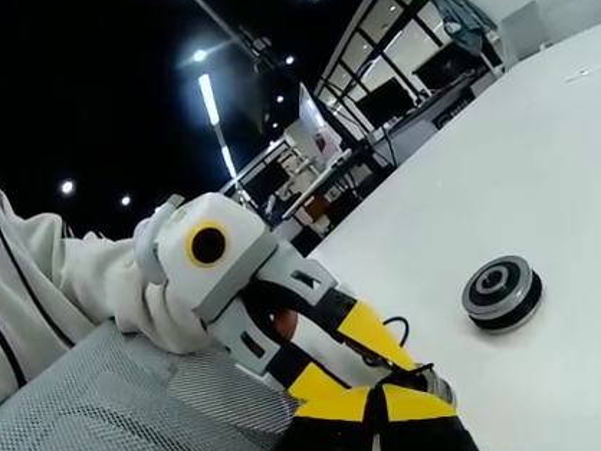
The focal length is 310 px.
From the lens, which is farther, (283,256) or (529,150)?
(529,150)

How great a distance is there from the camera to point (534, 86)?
0.416 meters

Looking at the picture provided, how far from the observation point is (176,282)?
0.185 m

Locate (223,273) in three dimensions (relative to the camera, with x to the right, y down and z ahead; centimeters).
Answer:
(-5.1, 3.0, 19.2)

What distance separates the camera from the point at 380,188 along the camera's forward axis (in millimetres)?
683

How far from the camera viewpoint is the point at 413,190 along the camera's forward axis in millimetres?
463

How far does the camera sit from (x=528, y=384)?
0.086 m

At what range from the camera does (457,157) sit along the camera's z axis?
1.388 feet

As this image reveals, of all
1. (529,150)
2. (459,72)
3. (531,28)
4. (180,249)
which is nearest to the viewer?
(180,249)

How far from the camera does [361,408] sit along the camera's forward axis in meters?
0.082

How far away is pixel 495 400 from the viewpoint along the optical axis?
9.4cm

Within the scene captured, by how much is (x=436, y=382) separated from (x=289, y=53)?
15.278ft

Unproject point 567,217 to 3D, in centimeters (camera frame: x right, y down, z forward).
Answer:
(16.4, -0.8, 13.6)

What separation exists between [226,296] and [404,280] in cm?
15.1

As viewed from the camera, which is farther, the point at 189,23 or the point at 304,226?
the point at 304,226

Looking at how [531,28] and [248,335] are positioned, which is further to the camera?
[531,28]

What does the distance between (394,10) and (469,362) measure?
14.146 feet

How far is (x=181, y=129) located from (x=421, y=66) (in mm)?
3203

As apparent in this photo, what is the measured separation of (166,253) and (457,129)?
25.04 inches

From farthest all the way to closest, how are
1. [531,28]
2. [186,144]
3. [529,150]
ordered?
1. [186,144]
2. [531,28]
3. [529,150]

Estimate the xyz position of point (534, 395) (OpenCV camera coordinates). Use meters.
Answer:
(0.089, 0.068, 0.079)

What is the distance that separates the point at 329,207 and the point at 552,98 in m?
3.798

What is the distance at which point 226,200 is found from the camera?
0.642ft
